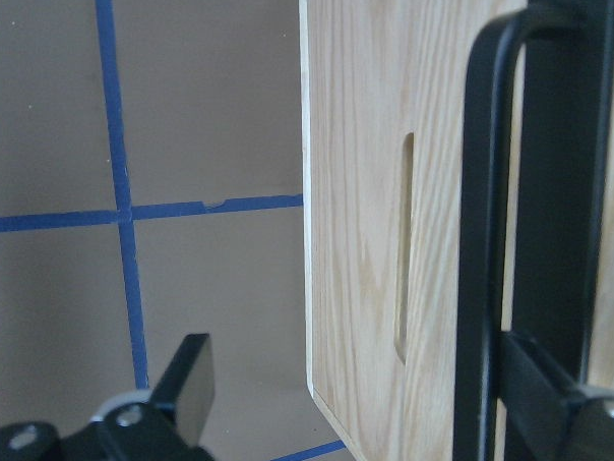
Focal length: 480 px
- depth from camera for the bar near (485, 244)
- 12.6 centimeters
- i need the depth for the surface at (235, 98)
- 34.0 centimeters
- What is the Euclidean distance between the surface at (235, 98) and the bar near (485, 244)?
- 25.5 centimeters
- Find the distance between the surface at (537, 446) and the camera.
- 11.5 centimeters
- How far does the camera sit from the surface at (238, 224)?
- 36.1 centimeters
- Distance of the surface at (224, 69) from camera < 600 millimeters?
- yes
